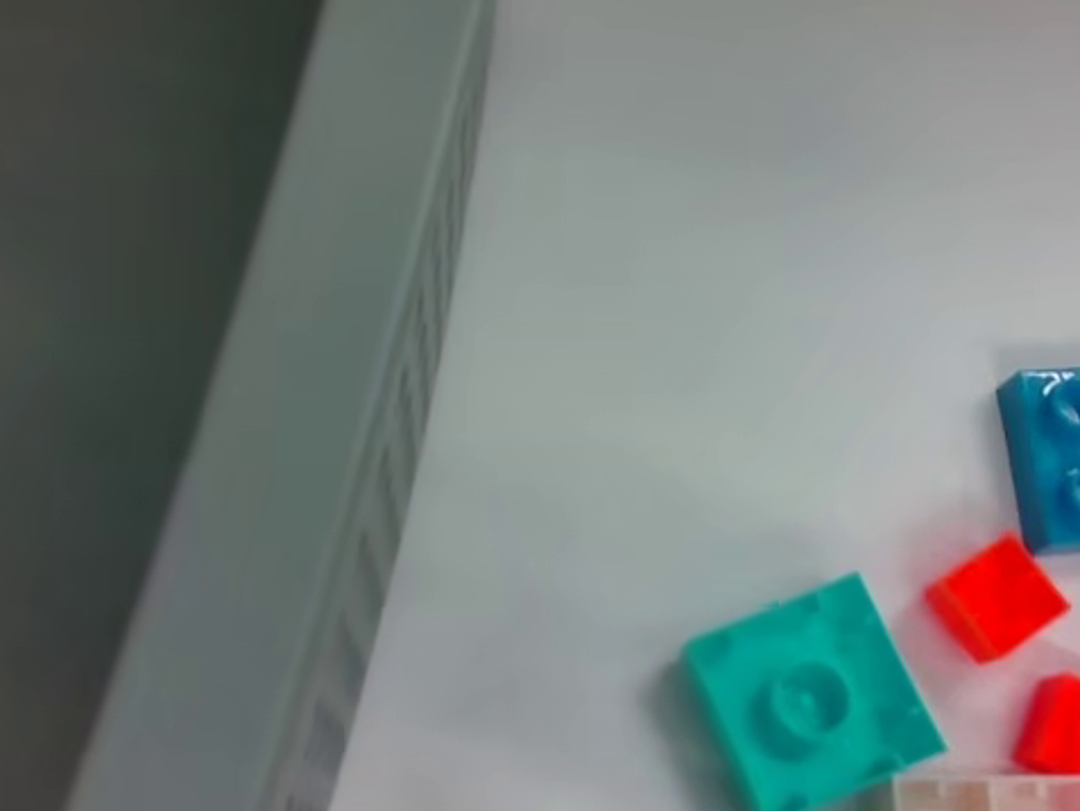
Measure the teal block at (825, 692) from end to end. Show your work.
Real size ≈ 3.3 cm
Edges: (714, 744), (900, 657)
Size in pixels = sqrt((900 - 714)^2 + (744 - 657)^2) = 205 px
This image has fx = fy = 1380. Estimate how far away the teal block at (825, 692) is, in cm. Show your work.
Distance = focal length * real size / size in pixels = 1380 * 3.3 / 205 = 22.2 cm
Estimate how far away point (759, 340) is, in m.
0.250
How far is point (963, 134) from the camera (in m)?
0.262
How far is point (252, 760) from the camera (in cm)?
7.7
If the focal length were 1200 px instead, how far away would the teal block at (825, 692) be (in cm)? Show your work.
Distance = focal length * real size / size in pixels = 1200 * 3.3 / 205 = 19.3 cm
